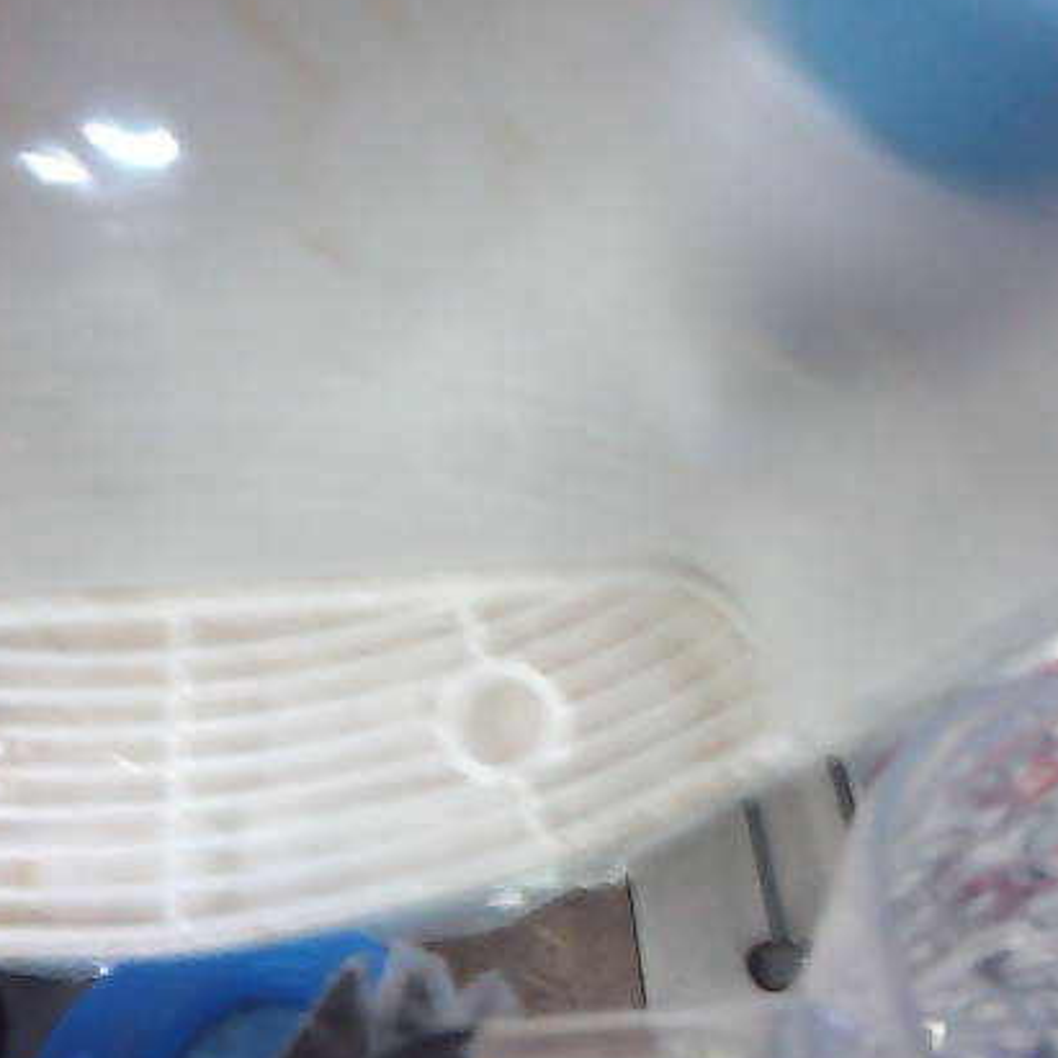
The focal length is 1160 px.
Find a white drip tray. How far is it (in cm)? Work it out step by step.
Pixel: (163, 773)
Edge pixels: (202, 597), (221, 946)
Apparent span = √((221 − 202)² + (946 − 597)²) = 350 px
Real span ≈ 6.3 cm
Distance from the camera = focal length × real span ÷ apparent span = 1160 × 6.3 ÷ 350 = 20.9 cm
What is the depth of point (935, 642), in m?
0.175
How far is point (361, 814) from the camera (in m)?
0.214
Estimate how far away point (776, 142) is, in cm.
11.5
